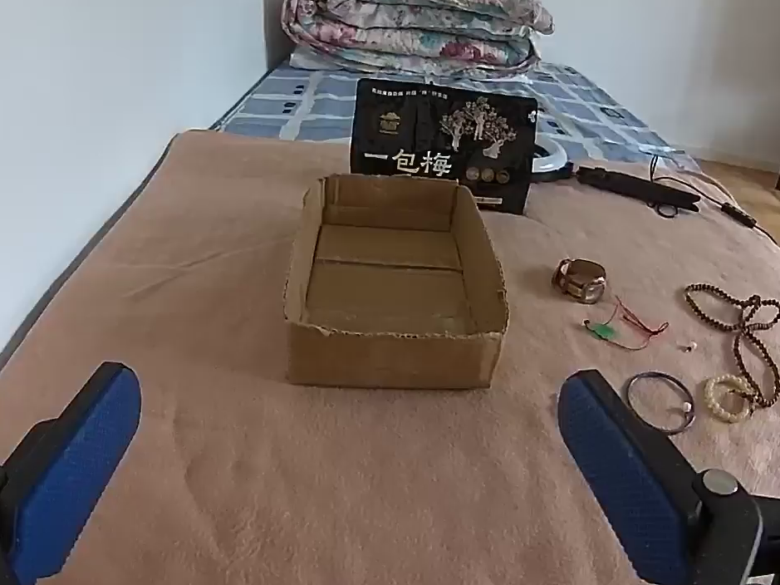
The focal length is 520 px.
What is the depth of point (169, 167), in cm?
72.1
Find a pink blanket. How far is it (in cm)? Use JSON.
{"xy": [376, 543], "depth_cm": 27.3}
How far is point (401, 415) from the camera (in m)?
0.36
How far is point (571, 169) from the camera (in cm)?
76.7
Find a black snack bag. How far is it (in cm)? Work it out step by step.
Pixel: (423, 130)
Edge pixels: (353, 134), (532, 156)
Apparent size = sqrt((532 - 353)^2 + (156 - 134)^2) = 180 px
Actual size: about 23.4 cm
Depth = focal length * actual size / apparent size = 520 * 23.4 / 180 = 67.6 cm
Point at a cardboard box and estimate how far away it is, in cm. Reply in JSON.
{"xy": [394, 276], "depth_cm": 51.1}
